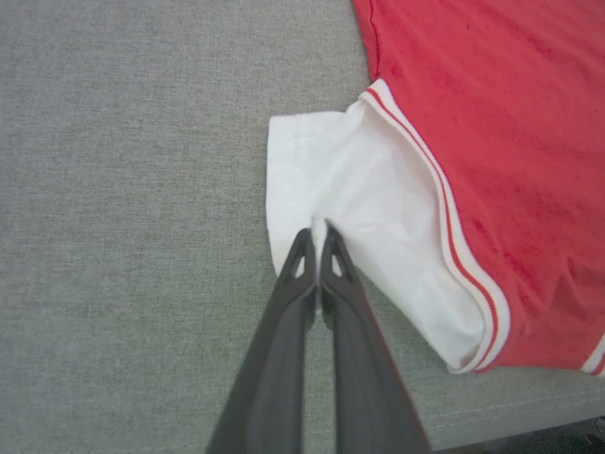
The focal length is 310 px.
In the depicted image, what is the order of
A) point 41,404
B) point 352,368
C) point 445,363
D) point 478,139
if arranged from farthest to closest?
point 478,139, point 445,363, point 41,404, point 352,368

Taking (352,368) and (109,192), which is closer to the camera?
(352,368)

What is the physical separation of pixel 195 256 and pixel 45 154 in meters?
0.08

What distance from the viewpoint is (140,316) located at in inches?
5.15

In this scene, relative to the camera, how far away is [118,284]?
131mm

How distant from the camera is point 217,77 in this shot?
15.6cm

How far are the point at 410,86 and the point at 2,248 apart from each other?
0.21 meters

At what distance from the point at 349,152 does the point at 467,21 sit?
0.480 feet

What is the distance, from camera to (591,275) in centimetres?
16.0

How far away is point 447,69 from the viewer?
0.587ft

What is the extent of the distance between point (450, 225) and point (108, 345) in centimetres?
15.9

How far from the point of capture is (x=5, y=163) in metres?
0.13

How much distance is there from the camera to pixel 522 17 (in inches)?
8.06

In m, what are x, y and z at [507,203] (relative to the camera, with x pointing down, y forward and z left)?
(-0.013, 0.163, -0.111)

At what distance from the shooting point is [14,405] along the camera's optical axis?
11.9 cm

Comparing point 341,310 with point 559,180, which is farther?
point 559,180

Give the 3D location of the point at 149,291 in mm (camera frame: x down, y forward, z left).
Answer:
(28, 133, 66)

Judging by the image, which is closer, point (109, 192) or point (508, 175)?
point (109, 192)

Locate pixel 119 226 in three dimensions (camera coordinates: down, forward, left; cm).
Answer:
(0.0, 13.5, 8.0)

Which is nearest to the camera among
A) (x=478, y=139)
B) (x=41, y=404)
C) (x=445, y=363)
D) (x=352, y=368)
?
(x=352, y=368)

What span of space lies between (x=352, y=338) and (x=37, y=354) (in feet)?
0.43

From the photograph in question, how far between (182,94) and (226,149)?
0.120 ft

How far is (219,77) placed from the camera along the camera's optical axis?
0.512 feet
